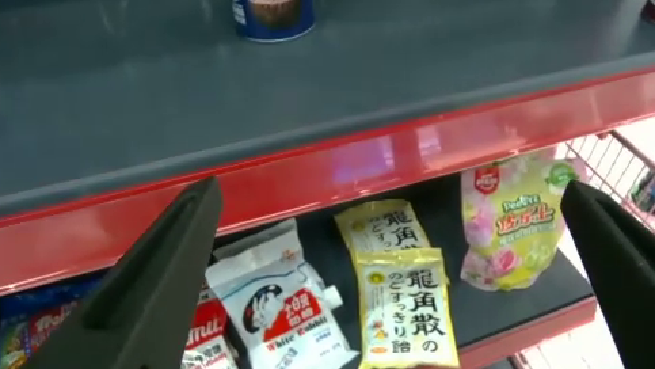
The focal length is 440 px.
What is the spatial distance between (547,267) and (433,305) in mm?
209

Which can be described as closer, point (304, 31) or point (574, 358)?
point (304, 31)

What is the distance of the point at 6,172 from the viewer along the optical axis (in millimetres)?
262

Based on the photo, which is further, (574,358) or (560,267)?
(574,358)

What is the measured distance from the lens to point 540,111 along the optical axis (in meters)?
0.29

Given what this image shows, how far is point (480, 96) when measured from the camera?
0.28m

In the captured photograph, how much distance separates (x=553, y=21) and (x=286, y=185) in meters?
0.27

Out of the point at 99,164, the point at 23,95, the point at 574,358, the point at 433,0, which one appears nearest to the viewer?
the point at 99,164

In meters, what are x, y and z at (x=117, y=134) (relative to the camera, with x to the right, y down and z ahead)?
(-0.127, -0.030, 0.282)

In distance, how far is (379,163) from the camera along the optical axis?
0.27 meters

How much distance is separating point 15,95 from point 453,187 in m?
0.64

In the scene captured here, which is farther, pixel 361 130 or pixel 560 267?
pixel 560 267

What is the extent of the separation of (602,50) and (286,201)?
0.836ft

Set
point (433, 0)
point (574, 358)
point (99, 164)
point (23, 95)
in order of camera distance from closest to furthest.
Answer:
1. point (99, 164)
2. point (23, 95)
3. point (433, 0)
4. point (574, 358)

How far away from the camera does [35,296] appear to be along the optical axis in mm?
640

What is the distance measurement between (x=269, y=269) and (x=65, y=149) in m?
0.40

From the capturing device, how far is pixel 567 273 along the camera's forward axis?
0.66m

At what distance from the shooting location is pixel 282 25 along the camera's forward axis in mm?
354

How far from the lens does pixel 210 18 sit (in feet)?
1.33

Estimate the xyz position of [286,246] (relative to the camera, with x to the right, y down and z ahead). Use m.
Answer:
(-0.059, 0.093, 0.658)

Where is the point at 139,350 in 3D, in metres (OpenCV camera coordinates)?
(-0.033, 0.029, 0.079)

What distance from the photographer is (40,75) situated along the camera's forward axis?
1.147 ft

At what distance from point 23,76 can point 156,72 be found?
10.0 centimetres
